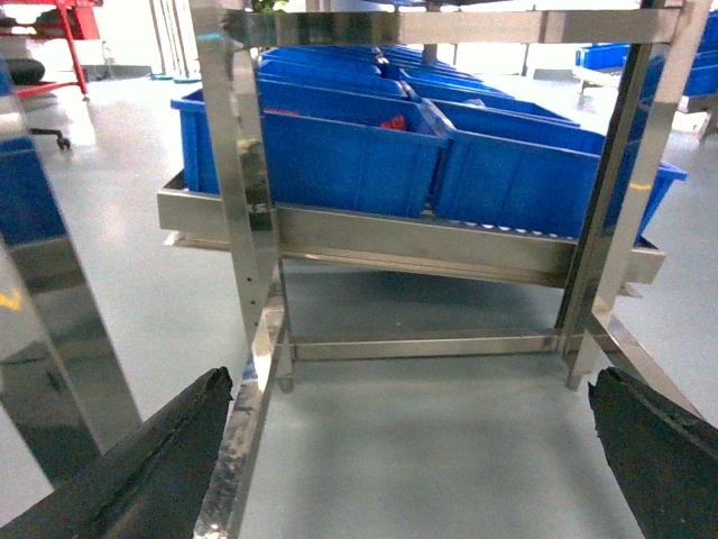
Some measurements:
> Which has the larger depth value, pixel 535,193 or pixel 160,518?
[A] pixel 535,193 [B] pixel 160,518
A
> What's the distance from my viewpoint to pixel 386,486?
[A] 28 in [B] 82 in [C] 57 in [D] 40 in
A
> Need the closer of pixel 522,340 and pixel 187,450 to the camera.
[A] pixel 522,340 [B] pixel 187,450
B
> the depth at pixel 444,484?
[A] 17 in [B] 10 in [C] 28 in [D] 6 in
C
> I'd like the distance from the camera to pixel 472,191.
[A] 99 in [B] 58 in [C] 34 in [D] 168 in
C
